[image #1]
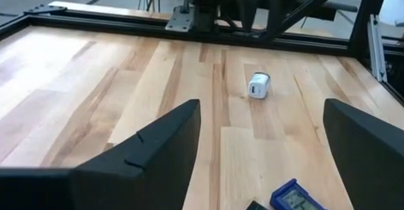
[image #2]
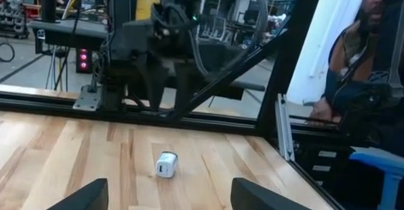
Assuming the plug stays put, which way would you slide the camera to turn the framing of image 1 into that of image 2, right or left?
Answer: right
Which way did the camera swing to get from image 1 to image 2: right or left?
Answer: right
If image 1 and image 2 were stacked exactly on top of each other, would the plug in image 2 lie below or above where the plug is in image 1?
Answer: below
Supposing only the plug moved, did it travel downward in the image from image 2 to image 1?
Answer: no
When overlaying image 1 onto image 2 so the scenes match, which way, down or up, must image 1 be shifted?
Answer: down
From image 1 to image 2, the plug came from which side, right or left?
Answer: right
